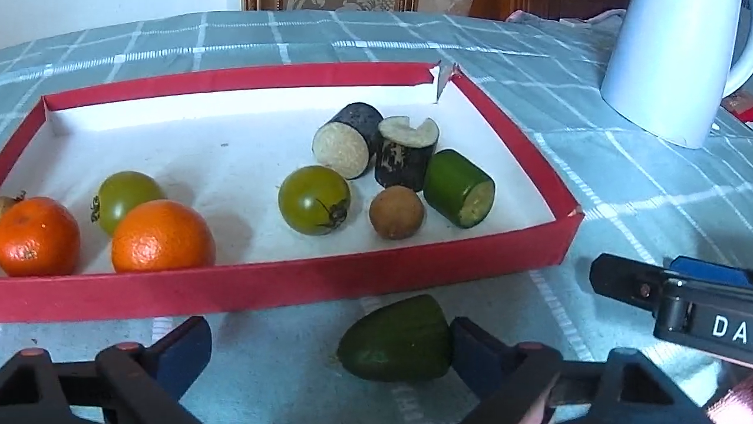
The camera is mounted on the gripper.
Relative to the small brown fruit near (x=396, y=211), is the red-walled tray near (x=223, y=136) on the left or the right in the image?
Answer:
Left.
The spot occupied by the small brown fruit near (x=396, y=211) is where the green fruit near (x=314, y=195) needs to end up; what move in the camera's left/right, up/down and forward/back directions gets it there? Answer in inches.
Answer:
Right: 1.5 inches / down: 0.3 inches / forward: 0.3 inches.
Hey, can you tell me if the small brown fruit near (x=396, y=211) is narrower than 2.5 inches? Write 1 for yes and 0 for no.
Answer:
1
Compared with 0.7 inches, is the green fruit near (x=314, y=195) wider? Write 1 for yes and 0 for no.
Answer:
1
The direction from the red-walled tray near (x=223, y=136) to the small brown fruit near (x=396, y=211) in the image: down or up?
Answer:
Down.
